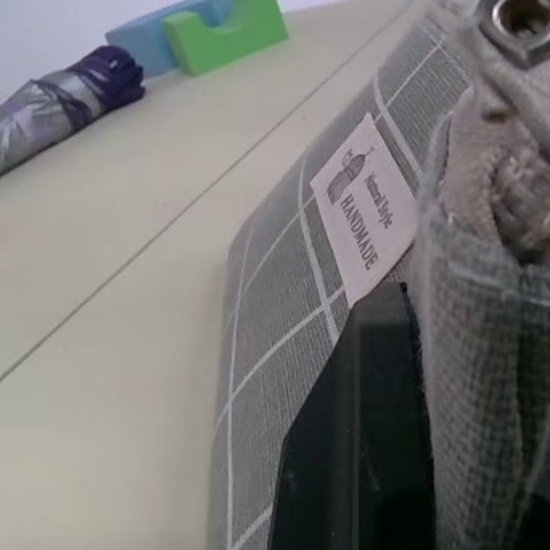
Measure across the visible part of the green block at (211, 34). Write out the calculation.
Real size: about 10.7 cm
Endpoints: (173, 49), (278, 9)
Apparent size = sqrt((278 - 173)^2 + (49 - 9)^2) = 112 px
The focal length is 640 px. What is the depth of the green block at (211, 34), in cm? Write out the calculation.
Depth = focal length * real size / apparent size = 640 * 10.7 / 112 = 61.1 cm
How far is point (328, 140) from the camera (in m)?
0.18
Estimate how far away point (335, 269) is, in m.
0.15
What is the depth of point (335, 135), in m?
0.18
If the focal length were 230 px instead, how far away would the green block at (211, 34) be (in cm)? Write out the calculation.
Depth = focal length * real size / apparent size = 230 * 10.7 / 112 = 22.0 cm
